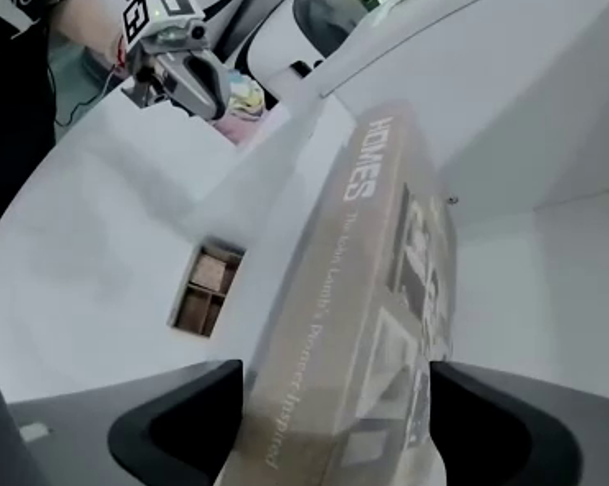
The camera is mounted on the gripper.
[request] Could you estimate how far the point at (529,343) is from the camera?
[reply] I'd say 172 mm.
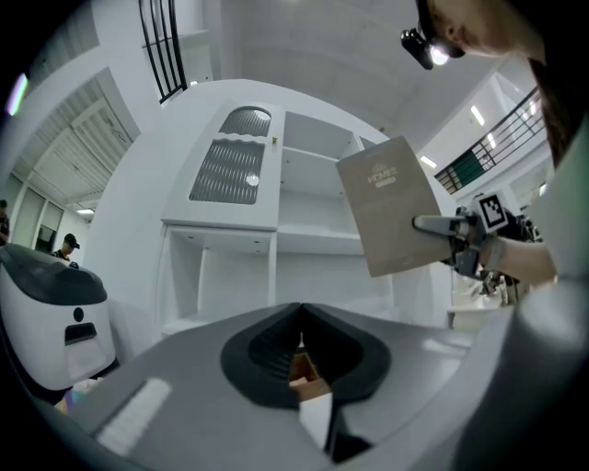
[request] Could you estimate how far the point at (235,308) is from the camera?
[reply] I'd say 468 mm.
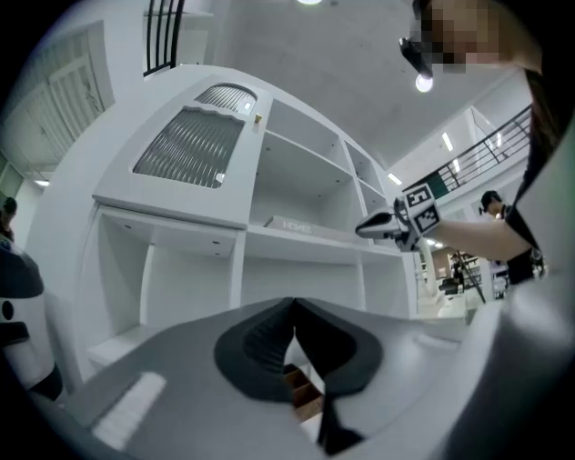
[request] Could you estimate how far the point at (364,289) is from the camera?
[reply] I'd say 694 mm.
